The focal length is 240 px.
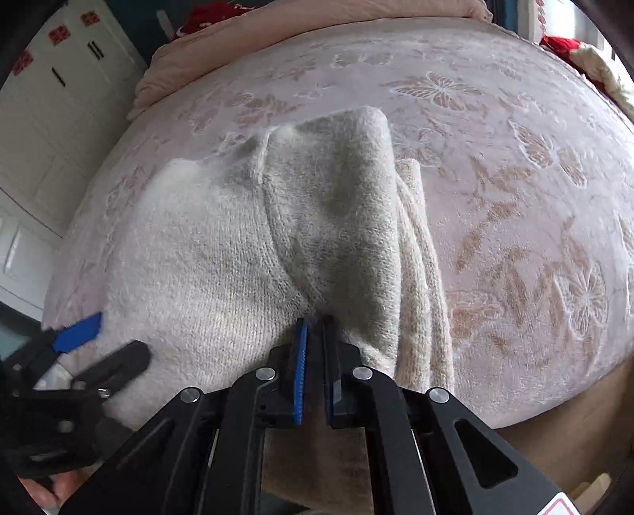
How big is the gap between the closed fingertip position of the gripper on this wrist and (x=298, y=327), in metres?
0.03

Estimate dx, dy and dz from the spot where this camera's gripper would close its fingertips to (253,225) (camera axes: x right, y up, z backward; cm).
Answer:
(-3.7, 6.0, -0.3)

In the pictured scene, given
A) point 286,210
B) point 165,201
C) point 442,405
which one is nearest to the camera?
point 442,405

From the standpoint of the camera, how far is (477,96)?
0.732 ft

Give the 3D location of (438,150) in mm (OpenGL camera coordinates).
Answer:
(113, 109, -192)

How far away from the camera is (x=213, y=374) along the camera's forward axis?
4.13 inches

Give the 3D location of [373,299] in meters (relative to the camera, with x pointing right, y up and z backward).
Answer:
(0.023, -0.014, -0.101)

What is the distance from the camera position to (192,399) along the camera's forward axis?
0.209 ft

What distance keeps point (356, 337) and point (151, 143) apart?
24.83 inches

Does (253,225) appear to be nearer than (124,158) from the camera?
Yes

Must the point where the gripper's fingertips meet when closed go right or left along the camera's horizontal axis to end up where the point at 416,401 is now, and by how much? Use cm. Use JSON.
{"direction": "right", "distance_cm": 3.2}

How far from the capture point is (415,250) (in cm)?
11.2

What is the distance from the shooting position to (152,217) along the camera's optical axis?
0.15m

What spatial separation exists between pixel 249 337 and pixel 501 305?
0.15 m

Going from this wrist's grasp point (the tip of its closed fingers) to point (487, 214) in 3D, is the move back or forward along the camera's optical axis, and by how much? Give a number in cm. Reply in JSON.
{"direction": "forward", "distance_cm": 2.4}

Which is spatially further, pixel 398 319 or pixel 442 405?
pixel 398 319

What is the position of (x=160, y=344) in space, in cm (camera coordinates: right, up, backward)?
(-8.6, -4.2, -10.9)

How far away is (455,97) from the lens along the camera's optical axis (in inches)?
8.98

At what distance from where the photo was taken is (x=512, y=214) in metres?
0.15

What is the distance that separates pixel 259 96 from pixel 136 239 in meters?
0.35

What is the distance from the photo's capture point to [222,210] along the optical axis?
5.49 inches

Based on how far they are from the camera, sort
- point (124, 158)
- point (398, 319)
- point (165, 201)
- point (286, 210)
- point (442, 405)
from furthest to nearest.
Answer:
point (124, 158) → point (165, 201) → point (286, 210) → point (398, 319) → point (442, 405)

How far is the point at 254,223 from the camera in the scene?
5.23 inches

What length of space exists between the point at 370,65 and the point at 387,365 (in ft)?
1.51

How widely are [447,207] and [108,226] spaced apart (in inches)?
20.16

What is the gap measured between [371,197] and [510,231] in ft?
0.40

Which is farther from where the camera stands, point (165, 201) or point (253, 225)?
point (165, 201)
